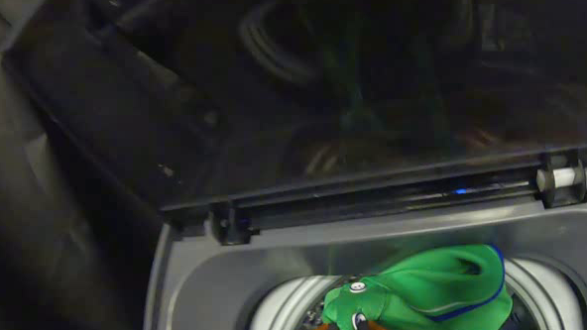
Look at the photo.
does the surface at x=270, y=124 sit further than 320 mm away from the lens nope
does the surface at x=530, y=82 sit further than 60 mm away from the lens yep
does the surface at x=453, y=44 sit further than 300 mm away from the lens nope
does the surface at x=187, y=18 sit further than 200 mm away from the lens nope
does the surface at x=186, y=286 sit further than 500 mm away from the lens nope
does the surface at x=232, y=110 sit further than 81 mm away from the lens yep
